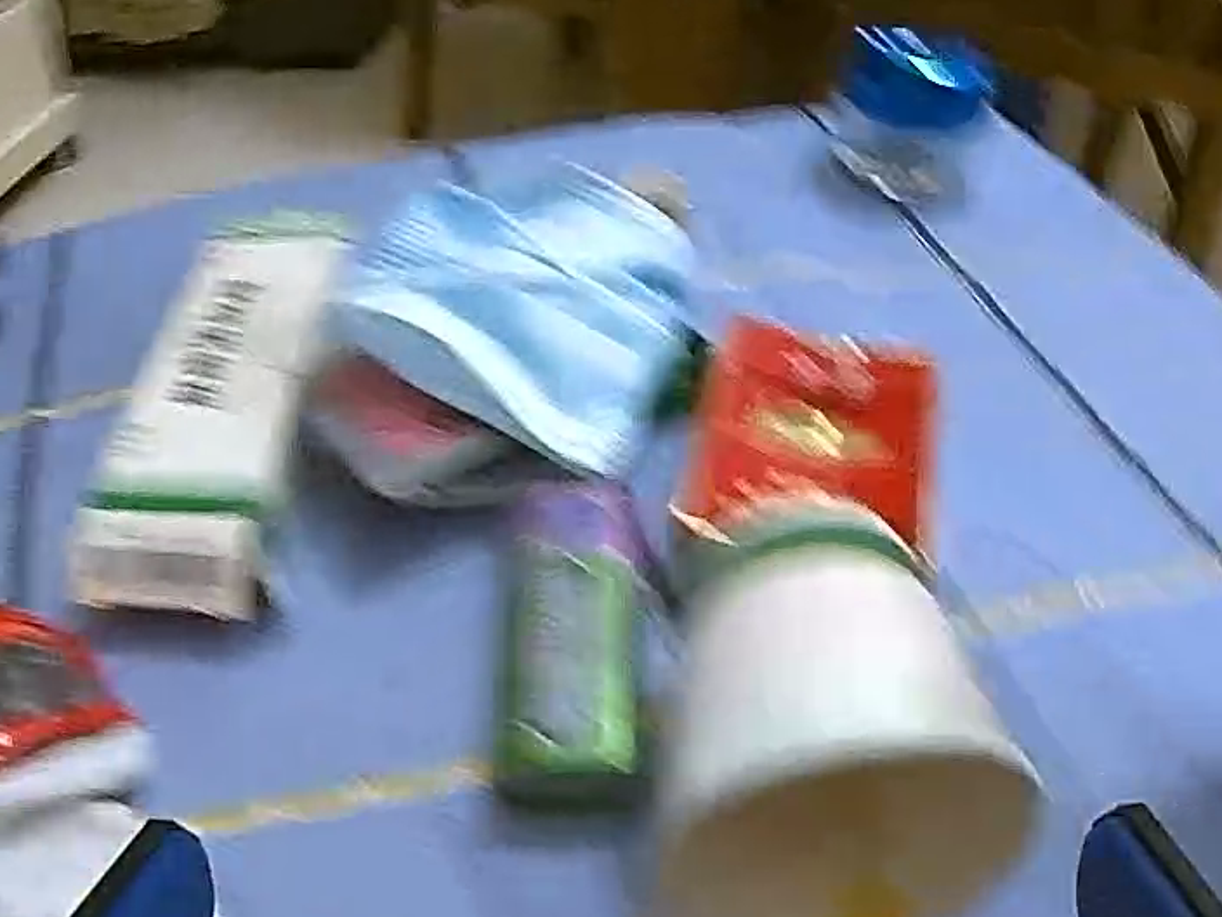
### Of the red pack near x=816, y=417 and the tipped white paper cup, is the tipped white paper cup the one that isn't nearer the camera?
no

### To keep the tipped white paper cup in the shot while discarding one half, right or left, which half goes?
left

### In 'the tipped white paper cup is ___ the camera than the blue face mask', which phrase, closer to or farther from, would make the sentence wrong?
farther from

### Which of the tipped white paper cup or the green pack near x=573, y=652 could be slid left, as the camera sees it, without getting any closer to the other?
the green pack

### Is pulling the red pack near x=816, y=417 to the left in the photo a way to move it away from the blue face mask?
no

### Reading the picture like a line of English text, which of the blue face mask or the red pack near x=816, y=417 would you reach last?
the red pack

